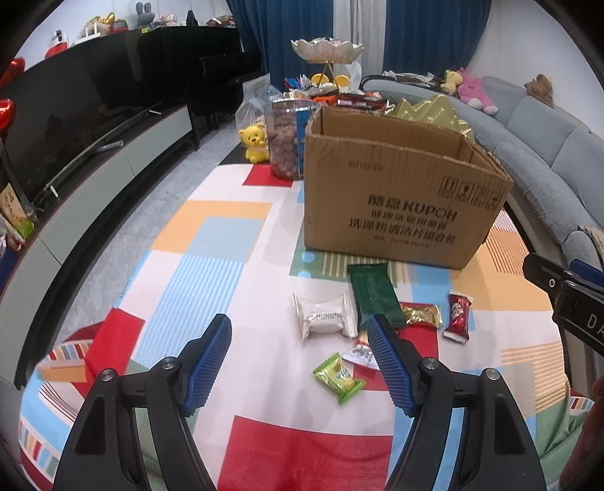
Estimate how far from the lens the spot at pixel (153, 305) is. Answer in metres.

About 0.256 metres.

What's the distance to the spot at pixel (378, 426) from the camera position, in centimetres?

About 16.6 centimetres.

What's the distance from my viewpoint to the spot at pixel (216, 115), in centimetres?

About 177.8 centimetres.

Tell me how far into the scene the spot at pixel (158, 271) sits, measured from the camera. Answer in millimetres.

About 292 millimetres.

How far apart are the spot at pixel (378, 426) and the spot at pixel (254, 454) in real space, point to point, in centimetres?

About 11.8 centimetres.

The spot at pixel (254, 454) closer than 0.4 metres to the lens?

Yep.

